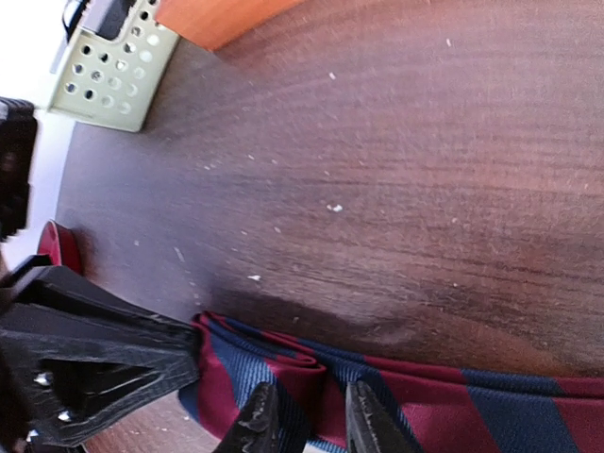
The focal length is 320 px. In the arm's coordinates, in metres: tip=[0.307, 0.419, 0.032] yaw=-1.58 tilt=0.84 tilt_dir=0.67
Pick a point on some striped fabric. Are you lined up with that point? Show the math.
Striped fabric: pixel (449, 410)
Going straight down, the gripper lands at: (312, 396)
Error right in the picture ≈ 0.042 m
Error up in the picture ≈ -0.003 m
Picture right, in the arm's axes = (cos(yaw), sin(yaw)) = (cos(-1.58), sin(-1.58)) = (-0.009, -1.000)
Picture up, in the arm's axes = (-sin(yaw), cos(yaw)) = (1.000, -0.009)
Move = error right × picture right + error up × picture up = 0.042 × (-0.009, -1.000) + (-0.003) × (1.000, -0.009) = (-0.003, -0.042) m
New position = tip + move = (0.307, 0.419) + (-0.003, -0.042) = (0.304, 0.377) m
Distance to move = √((-0.003)² + (-0.042)²) = 0.042 m
Lined up (within 0.02 m)? 0.042 ≥ 0.02, so no
